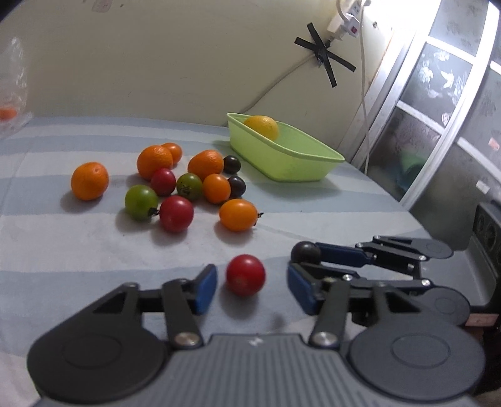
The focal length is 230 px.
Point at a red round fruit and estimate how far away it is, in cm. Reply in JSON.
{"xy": [246, 274], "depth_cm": 15.0}
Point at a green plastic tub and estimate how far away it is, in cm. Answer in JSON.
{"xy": [296, 157], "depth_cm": 29.7}
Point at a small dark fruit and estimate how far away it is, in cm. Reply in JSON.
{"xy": [305, 252], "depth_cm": 19.8}
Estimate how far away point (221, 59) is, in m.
0.398
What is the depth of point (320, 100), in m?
0.582
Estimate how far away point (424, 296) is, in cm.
12.3
